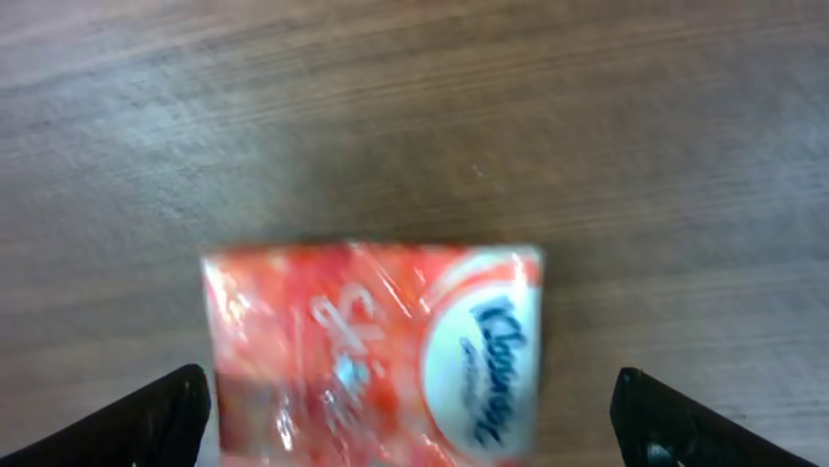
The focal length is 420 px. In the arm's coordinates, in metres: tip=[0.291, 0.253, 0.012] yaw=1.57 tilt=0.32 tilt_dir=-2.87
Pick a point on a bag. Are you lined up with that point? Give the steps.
Bag: pixel (378, 336)
Where the gripper would land: (409, 386)
Error right in the image ≈ -0.006 m
Error up in the image ≈ 0.014 m
Image right, in the arm's axes = (cos(yaw), sin(yaw)) = (cos(1.57), sin(1.57)) = (0.001, 1.000)
Image up, in the arm's axes = (-sin(yaw), cos(yaw)) = (-1.000, 0.001)
Move = error right × image right + error up × image up = -0.006 × (0.001, 1.000) + 0.014 × (-1.000, 0.001) = (-0.014, -0.006) m
New position = tip + move = (0.291, 0.253) + (-0.014, -0.006) = (0.277, 0.247) m
Distance to move = √((-0.014)² + (-0.006)²) = 0.015 m
Lined up (within 0.02 m)? 0.015 < 0.02, so yes
